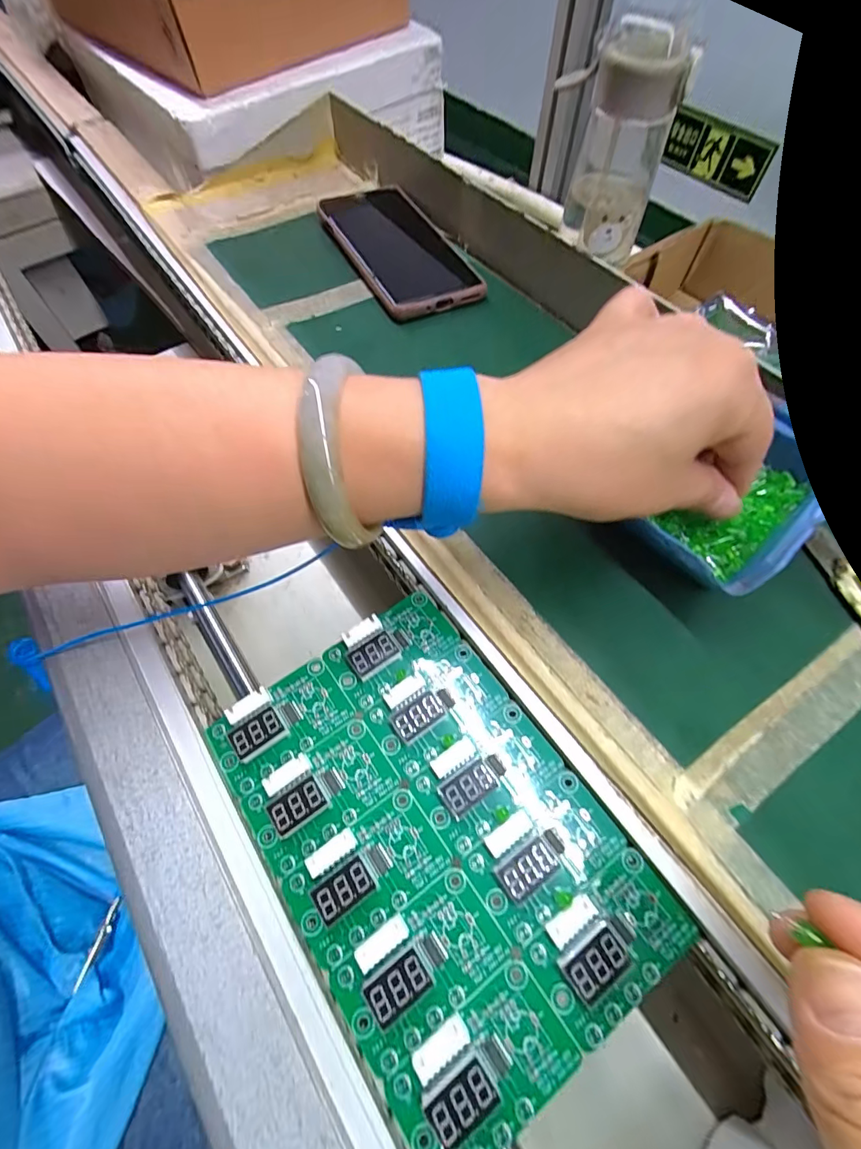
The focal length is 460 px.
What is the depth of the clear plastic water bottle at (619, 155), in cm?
37.4
